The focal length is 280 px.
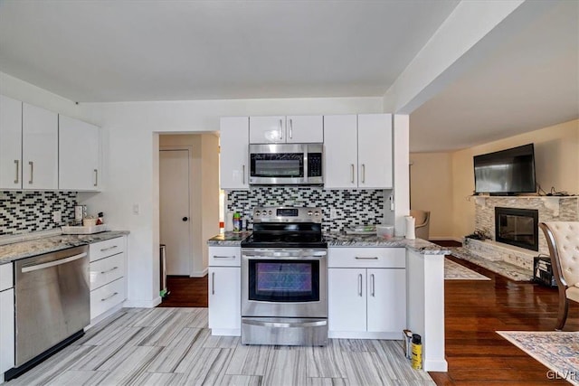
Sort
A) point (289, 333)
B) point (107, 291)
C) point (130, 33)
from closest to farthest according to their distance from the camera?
point (130, 33) → point (289, 333) → point (107, 291)

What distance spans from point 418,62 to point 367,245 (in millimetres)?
1585

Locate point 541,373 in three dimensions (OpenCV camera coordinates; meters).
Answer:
(1.86, 1.34, 2.04)

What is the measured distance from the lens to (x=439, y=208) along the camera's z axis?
756 centimetres

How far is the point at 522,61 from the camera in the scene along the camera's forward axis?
2.32m

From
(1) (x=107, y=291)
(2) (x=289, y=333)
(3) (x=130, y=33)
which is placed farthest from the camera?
(1) (x=107, y=291)

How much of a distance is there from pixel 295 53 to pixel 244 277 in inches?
76.6

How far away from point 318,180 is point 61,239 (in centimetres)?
255

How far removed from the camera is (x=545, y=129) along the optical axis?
4758 millimetres

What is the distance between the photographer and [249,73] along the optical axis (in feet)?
8.34

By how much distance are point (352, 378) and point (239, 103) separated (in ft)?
9.44

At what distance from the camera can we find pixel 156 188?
337cm

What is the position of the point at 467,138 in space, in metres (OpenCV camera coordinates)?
(3.64, -1.11, 5.64)

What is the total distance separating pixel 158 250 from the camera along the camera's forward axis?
135 inches

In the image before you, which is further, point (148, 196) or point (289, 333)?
point (148, 196)

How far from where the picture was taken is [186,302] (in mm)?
3445

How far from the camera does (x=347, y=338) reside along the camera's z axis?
2.55 metres

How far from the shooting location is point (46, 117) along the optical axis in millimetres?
2613

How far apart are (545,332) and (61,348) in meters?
4.44

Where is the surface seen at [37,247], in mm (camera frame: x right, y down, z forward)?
(-2073, 447, 2270)

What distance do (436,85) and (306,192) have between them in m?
1.62

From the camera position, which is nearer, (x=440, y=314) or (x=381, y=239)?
(x=440, y=314)
